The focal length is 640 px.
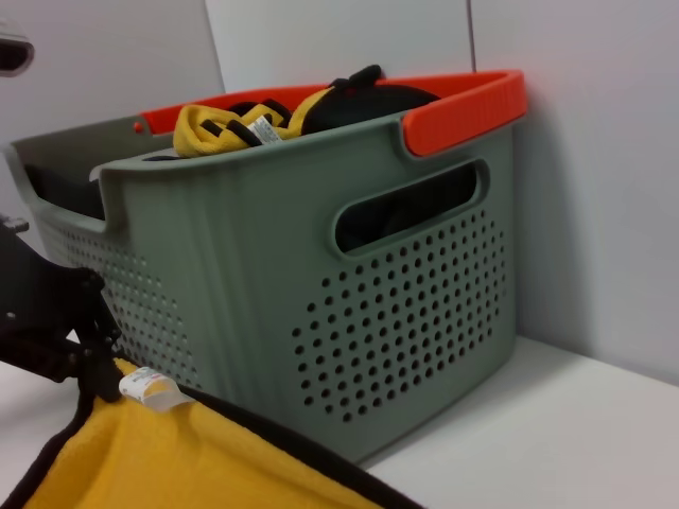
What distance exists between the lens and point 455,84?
0.42 m

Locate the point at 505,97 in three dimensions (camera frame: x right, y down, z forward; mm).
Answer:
(88, -88, 358)

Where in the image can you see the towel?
[181, 457]

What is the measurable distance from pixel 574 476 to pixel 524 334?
15.2 cm

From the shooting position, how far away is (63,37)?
61.9cm

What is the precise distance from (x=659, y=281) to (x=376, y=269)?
16.9cm

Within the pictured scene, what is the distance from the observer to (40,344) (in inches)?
13.52

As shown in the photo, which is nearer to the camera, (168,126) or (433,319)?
(433,319)

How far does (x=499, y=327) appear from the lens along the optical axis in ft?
1.37

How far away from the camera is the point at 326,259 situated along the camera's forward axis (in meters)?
0.31

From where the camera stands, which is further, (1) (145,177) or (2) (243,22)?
(2) (243,22)

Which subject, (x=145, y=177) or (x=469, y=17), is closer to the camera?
(x=145, y=177)

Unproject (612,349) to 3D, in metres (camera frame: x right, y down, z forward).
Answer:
(0.170, 0.060, 0.414)

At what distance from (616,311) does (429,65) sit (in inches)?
8.30

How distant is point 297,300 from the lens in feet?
1.02

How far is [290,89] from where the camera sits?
1.915 ft

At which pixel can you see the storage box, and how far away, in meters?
(266,256), 0.297 meters

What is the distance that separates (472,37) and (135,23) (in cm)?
39.3

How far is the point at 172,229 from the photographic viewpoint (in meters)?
0.30
